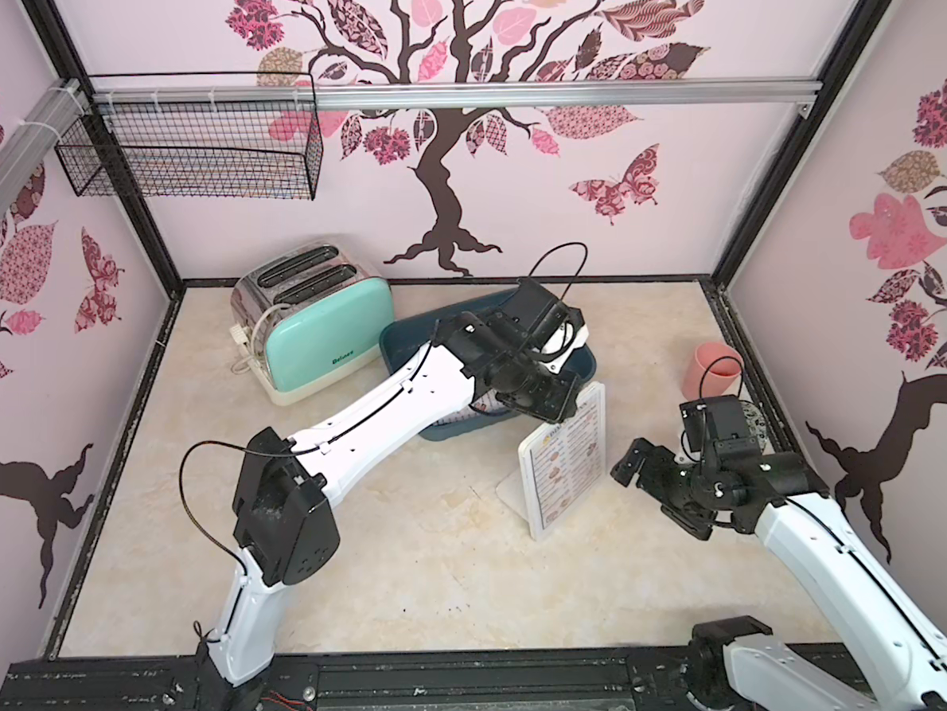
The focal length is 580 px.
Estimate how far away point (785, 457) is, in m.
0.583
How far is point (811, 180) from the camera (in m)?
1.013
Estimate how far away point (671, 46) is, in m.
0.918
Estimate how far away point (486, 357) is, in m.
0.563
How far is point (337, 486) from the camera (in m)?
0.493
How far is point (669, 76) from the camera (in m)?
0.959
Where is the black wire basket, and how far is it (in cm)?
(266, 149), 81.5 cm
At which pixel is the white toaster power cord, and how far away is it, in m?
(247, 363), 1.064 m
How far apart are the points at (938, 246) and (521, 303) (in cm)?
58.8
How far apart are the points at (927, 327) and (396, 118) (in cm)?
84.5
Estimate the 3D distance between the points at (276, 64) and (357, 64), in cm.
12.9
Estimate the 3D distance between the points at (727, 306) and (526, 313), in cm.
83.7
